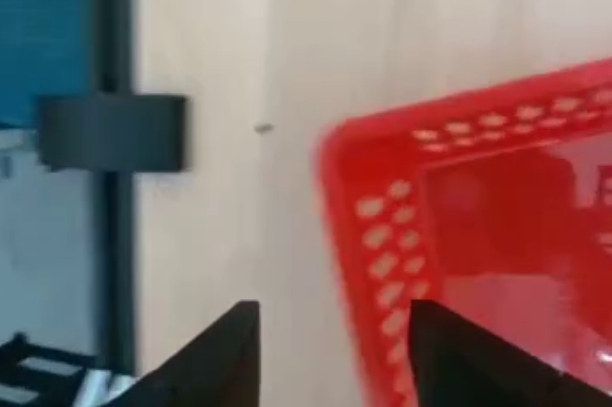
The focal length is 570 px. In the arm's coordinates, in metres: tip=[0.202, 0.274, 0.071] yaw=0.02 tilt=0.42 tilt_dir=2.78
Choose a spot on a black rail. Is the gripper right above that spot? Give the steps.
Black rail: at (115, 131)
Spot straight below the gripper: (382, 265)
Offset right in the image ~ -0.092 m
Offset up in the image ~ 0.032 m
Image right, in the arm's axes = (cos(yaw), sin(yaw)) = (cos(0.02), sin(0.02)) = (1.000, 0.020)
Image up, in the arm's axes = (-sin(yaw), cos(yaw)) = (-0.020, 1.000)
Move = offset right * image right + offset up * image up = -0.092 * (1.000, 0.020) + 0.032 * (-0.020, 1.000) = (-0.093, 0.030) m
New position = tip + move = (0.202, 0.274) + (-0.093, 0.030) = (0.109, 0.304) m
Distance to move = sqrt((-0.093)**2 + 0.030**2) = 0.098 m
Lined up (within 0.02 m)? 0.098 >= 0.02, so no
